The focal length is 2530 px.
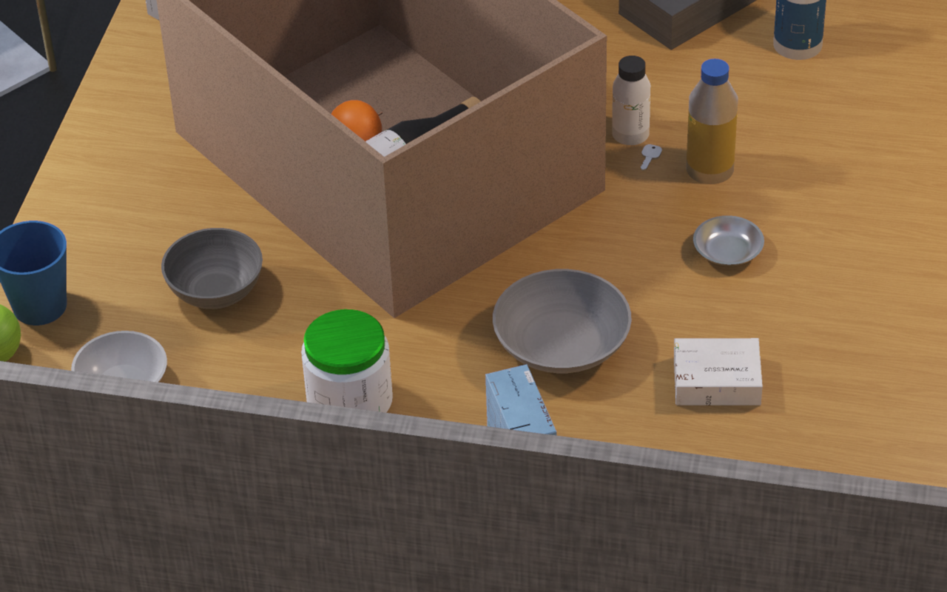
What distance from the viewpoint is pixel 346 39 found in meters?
2.998

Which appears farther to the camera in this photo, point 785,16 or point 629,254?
point 785,16

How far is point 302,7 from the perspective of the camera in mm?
2917

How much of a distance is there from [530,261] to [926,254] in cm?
42.6

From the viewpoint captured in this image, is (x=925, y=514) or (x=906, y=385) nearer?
(x=925, y=514)

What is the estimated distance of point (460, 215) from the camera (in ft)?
8.718

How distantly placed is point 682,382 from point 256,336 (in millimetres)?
454

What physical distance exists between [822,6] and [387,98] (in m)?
0.512

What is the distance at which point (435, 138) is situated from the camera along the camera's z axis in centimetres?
255.8

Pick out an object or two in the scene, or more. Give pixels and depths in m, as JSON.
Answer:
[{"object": "box", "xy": [718, 371], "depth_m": 2.571}, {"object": "bottle", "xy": [712, 125], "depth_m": 2.752}]

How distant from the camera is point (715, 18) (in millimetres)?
3003

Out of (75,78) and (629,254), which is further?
(75,78)

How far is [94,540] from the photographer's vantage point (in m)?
2.235

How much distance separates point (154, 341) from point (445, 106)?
19.49 inches

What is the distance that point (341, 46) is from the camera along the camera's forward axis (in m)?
2.997

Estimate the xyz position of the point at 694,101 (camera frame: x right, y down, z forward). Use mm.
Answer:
(240, -212, 2749)

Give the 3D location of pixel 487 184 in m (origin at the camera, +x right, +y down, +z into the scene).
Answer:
(0.014, -0.117, 2.658)

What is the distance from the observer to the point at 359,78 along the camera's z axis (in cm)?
295.4
